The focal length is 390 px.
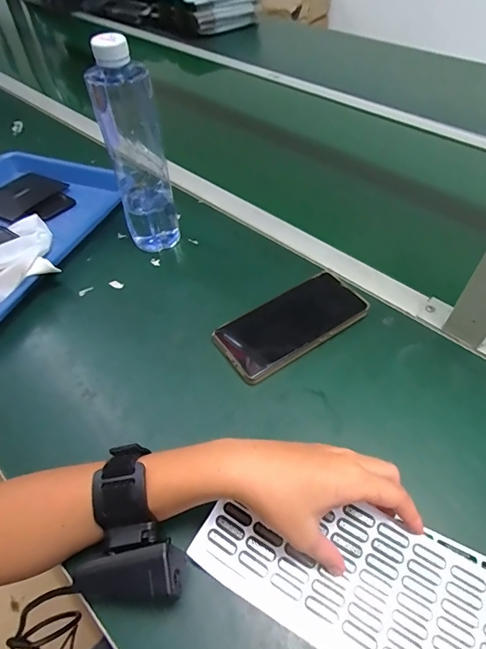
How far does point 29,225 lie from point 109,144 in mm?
176

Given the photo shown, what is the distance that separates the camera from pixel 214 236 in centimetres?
53.0

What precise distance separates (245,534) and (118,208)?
1.524 ft

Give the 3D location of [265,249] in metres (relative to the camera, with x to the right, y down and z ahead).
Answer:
(0.028, -0.092, 0.487)

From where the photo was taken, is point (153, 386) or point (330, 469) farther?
point (153, 386)

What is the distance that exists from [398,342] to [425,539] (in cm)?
19.0

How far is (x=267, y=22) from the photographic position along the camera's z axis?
121.9cm

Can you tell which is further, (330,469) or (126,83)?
(126,83)

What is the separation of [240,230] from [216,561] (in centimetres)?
37.5

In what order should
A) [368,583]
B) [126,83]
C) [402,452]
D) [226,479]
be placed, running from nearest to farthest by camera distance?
[226,479], [368,583], [402,452], [126,83]

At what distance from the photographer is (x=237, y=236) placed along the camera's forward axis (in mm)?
511

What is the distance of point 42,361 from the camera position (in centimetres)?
41.1

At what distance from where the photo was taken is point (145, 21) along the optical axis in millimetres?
1270

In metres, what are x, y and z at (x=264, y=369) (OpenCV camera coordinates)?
(0.022, 0.045, 0.397)

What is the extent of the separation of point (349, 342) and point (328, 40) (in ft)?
4.448

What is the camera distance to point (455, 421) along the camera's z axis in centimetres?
36.2

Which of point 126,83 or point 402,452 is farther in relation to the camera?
point 126,83

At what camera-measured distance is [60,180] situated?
63.9cm

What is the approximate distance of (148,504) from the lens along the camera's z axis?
26.0cm

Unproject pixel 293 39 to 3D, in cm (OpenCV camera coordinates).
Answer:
(16.8, -94.5, 130.4)

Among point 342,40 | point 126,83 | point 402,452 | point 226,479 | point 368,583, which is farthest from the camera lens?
point 342,40

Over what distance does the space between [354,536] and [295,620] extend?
0.070 metres

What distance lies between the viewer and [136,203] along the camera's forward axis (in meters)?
0.519
